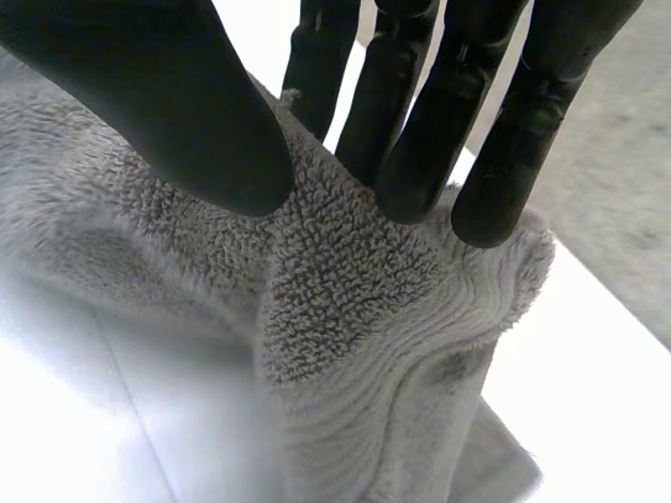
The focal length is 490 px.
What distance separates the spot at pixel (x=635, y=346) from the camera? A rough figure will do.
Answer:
54 centimetres
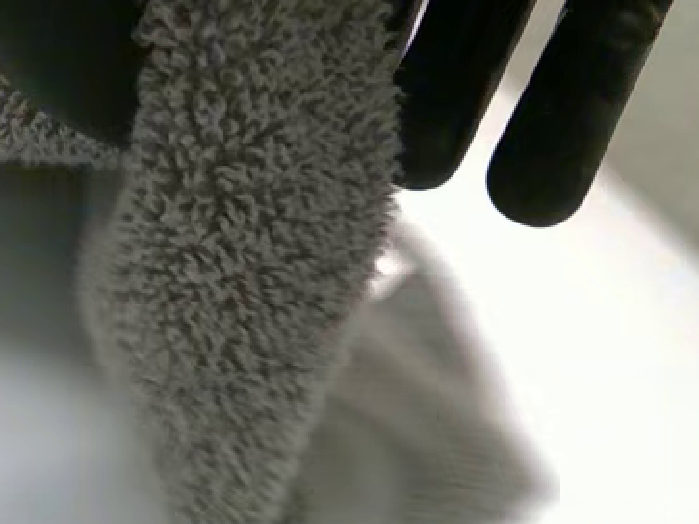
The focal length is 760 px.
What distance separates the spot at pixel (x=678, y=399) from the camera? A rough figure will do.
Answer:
46 centimetres
